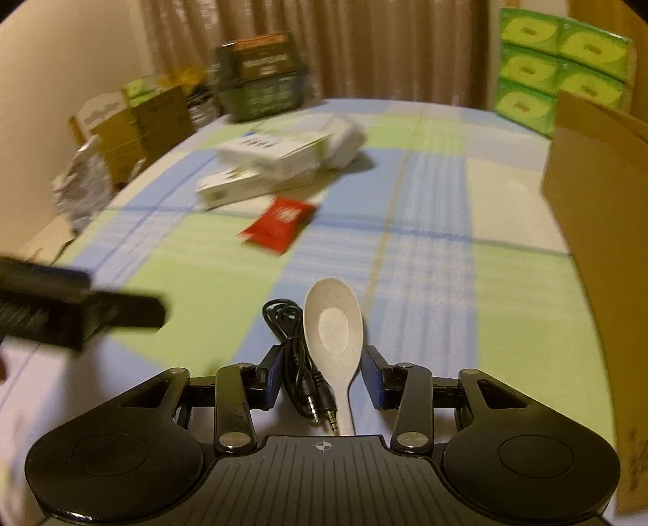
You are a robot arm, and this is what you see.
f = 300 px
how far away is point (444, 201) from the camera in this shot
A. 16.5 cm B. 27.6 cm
B

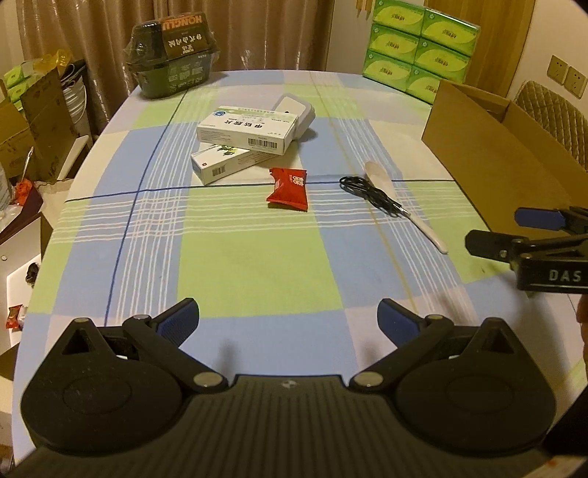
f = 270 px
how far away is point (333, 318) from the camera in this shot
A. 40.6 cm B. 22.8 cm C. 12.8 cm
B

